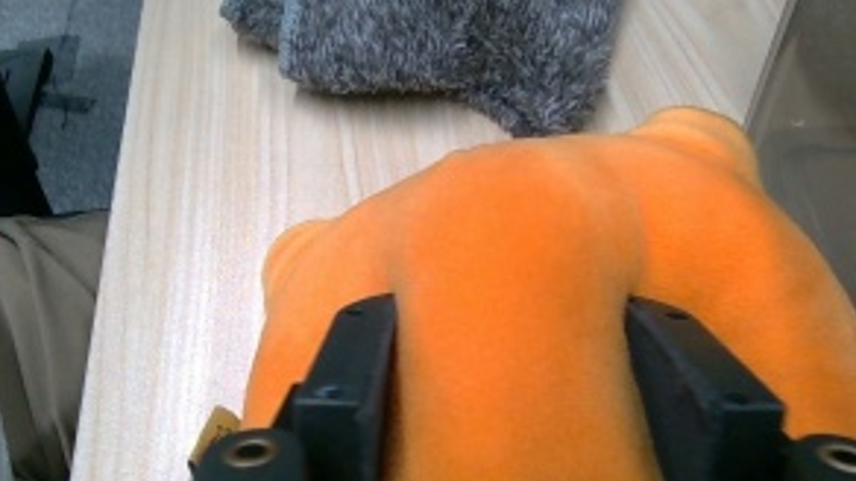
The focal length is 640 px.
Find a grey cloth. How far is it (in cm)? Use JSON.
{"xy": [479, 24], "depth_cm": 21.6}
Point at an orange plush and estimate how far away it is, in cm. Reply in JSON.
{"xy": [537, 230], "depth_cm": 10.3}
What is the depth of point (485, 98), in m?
0.232
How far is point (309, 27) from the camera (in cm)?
22.5
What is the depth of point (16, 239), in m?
0.311
